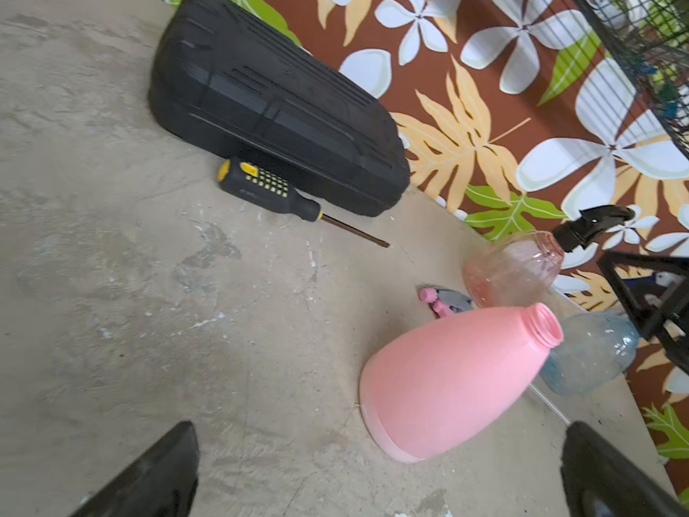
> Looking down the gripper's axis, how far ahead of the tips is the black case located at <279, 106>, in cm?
25.3 cm.
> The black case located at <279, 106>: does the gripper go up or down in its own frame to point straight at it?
Up.
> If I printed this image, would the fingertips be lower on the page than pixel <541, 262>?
Yes.
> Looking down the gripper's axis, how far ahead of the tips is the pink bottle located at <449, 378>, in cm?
11.0 cm.
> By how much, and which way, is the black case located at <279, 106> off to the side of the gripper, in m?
Left by 0.084 m.
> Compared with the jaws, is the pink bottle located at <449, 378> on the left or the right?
Right.
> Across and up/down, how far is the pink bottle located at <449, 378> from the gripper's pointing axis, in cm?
Right by 4.4 cm and down by 9.5 cm.
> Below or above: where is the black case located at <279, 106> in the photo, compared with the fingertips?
Above.
